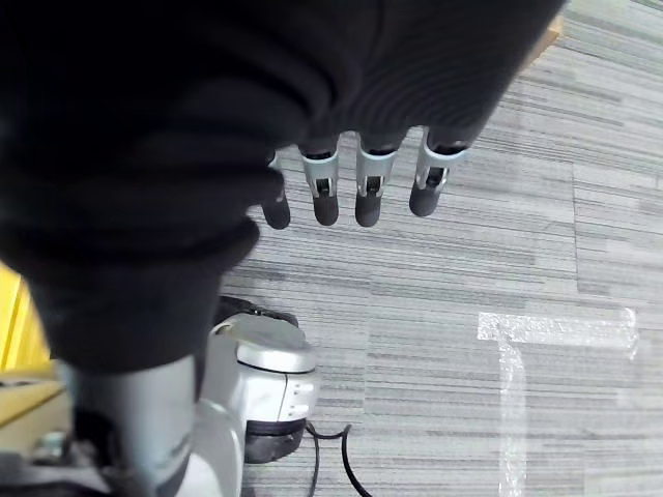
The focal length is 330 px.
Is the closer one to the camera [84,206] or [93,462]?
[84,206]

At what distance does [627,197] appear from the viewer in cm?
76.0

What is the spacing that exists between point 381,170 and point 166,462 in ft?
0.512

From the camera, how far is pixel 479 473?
613mm

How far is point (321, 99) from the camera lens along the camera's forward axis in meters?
0.073

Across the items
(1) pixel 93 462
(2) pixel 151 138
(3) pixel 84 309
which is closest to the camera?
(2) pixel 151 138

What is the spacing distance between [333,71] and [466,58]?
3.1cm

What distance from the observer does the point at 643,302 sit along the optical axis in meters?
0.726

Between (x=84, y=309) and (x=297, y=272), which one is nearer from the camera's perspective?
(x=84, y=309)

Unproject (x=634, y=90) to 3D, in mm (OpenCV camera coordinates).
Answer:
(810, -440, 811)

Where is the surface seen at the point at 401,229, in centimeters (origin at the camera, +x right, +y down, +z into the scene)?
(17.4, -7.0, 65.8)

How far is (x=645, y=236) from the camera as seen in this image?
0.753m

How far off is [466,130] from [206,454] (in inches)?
7.54

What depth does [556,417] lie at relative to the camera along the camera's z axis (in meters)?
0.654

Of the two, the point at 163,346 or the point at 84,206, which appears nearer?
the point at 84,206

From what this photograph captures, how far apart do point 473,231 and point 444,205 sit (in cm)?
8.2

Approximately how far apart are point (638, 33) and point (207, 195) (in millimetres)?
1324

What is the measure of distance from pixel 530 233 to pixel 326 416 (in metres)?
0.571

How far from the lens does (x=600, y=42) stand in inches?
32.10

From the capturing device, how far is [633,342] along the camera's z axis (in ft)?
2.321

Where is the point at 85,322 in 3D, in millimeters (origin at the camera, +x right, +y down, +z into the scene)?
(-71, 18, 102)

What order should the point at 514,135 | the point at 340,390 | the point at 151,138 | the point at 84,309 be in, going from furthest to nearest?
the point at 514,135
the point at 340,390
the point at 84,309
the point at 151,138

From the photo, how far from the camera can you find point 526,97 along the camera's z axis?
2.469ft
